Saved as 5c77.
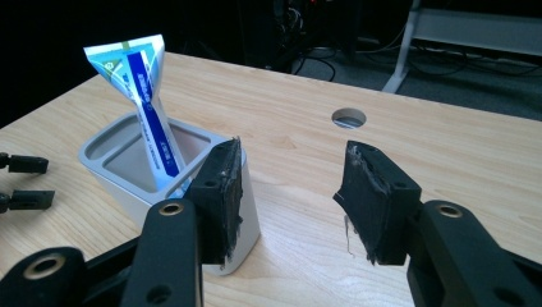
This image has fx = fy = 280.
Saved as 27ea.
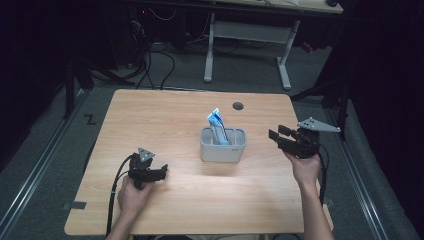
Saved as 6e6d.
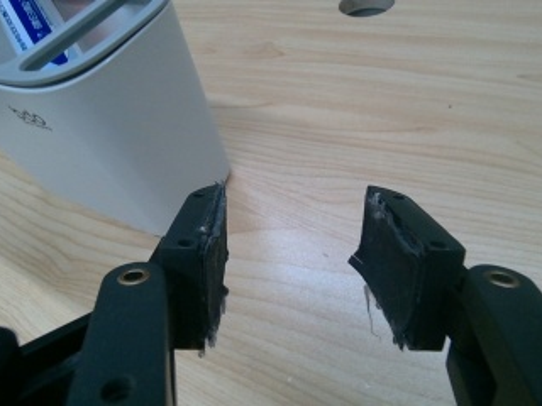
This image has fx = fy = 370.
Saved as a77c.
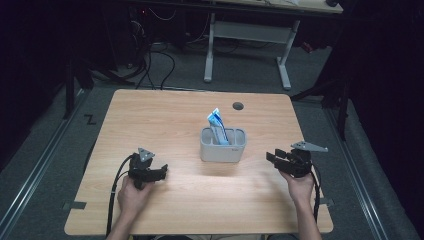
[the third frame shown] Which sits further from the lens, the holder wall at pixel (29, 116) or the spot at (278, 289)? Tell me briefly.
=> The spot at (278, 289).
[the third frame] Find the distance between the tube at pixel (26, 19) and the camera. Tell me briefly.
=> Roughly 6.4 inches from the viewpoint.
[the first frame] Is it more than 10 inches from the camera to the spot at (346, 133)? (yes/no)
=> Yes.
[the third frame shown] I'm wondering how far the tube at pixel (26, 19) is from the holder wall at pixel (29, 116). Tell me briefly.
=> Estimated: 2.0 inches.
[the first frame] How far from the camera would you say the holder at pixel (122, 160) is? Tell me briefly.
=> The holder at pixel (122, 160) sits about 9.6 inches away.
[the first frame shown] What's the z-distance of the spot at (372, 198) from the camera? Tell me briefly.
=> Looks like 3.2 inches.
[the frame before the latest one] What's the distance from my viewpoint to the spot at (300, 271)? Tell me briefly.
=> I'd estimate 7.5 inches.
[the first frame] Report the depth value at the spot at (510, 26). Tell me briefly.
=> That's 46.7 inches.
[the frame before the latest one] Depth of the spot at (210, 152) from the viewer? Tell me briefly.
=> Maybe 8.1 inches.
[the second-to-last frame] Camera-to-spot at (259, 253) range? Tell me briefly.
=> Close to 7.9 inches.
